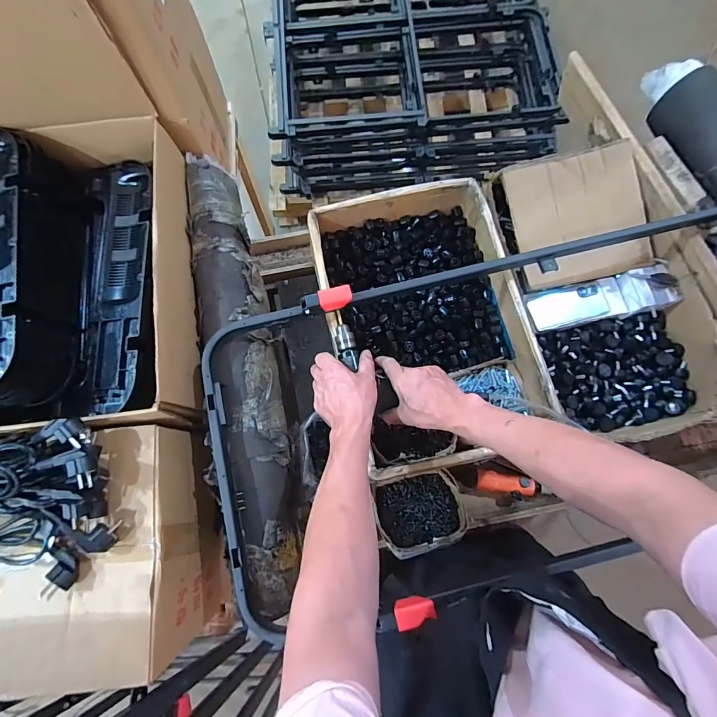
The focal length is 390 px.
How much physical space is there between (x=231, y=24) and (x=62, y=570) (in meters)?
2.494

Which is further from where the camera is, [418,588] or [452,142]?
[452,142]

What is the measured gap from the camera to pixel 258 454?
645 mm

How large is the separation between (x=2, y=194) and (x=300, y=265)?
1.899 ft

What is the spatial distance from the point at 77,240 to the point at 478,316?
0.800 metres

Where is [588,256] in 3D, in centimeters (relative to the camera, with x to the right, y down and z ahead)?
(45.8, -20.4, 79.4)

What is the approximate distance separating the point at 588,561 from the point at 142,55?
1.007m

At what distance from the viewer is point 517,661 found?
35.3cm

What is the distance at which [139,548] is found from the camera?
0.550 metres

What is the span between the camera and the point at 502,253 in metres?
0.738

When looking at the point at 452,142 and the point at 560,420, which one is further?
the point at 452,142

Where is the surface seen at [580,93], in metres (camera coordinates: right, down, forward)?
(0.502, -0.602, 0.896)

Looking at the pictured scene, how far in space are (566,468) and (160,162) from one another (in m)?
0.789

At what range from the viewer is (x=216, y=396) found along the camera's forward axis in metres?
0.628

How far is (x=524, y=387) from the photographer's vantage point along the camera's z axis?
30.21 inches

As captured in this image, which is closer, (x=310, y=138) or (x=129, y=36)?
(x=129, y=36)

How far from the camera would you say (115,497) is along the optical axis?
22.38 inches

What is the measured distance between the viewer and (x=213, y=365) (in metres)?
0.639

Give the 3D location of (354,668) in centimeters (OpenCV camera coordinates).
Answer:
(-0.5, 28.9, 36.7)

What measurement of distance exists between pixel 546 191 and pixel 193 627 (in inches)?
41.02

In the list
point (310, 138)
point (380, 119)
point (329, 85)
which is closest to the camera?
point (310, 138)

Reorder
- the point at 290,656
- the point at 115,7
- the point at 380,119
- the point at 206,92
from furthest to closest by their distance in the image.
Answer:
1. the point at 380,119
2. the point at 206,92
3. the point at 115,7
4. the point at 290,656

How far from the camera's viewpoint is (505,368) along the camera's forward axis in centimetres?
80.5
